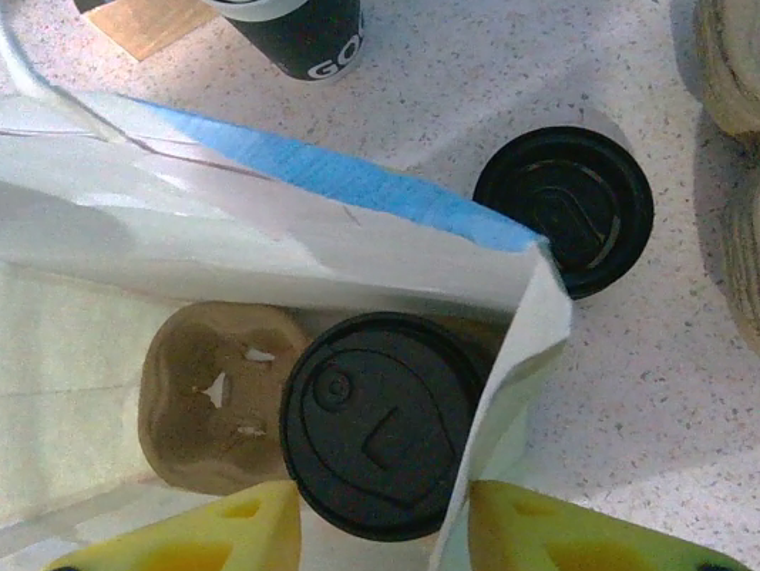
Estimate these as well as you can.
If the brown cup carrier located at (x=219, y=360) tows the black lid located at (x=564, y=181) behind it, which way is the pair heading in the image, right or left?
left

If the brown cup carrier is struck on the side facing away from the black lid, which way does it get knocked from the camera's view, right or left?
right

